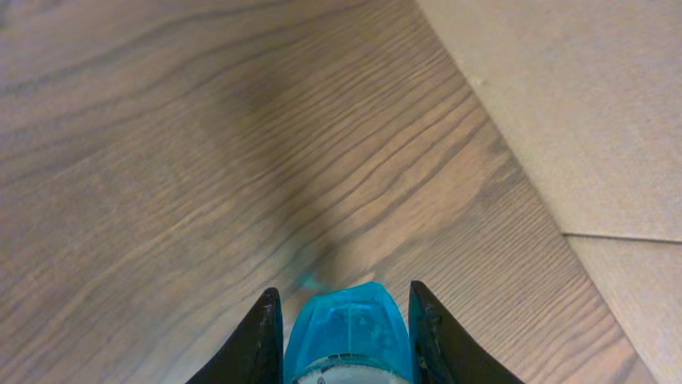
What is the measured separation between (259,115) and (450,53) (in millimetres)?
168

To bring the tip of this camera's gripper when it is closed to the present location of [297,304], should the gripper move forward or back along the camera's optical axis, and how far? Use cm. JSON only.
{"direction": "forward", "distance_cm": 15.1}

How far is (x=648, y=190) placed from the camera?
211mm

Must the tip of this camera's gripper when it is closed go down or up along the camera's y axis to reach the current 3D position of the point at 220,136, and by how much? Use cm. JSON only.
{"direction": "up", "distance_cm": 7.4}

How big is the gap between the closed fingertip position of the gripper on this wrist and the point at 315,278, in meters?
0.16

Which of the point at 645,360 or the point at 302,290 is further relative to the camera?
the point at 645,360

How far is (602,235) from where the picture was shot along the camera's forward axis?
261mm

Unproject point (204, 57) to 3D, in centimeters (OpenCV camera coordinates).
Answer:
(-9.6, -9.6, 24.8)

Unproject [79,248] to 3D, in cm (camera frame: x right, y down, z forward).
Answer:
(-16.6, 3.7, 22.0)

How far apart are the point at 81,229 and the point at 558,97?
32.3cm

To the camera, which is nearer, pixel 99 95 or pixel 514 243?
pixel 99 95

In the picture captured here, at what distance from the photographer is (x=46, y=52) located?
22.6 cm

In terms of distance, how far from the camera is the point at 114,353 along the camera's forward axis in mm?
219

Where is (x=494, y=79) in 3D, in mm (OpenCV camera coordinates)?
(121, -85, 264)

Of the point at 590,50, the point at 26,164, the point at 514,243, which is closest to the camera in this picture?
the point at 590,50

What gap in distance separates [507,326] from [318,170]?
199mm

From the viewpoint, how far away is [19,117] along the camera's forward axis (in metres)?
0.22

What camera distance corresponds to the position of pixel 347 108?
0.27 m

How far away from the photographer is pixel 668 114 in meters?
0.18

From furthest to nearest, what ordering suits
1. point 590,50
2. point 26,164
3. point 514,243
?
point 514,243, point 26,164, point 590,50

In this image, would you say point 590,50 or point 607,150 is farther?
point 607,150

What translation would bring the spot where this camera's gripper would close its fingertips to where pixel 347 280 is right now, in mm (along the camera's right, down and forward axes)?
(8, 31, 160)

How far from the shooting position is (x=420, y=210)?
272 mm

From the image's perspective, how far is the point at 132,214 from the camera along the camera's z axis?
0.23 m

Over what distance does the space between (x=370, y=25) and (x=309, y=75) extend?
68mm

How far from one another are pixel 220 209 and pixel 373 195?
0.11m

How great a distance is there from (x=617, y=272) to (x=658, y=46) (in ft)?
0.60
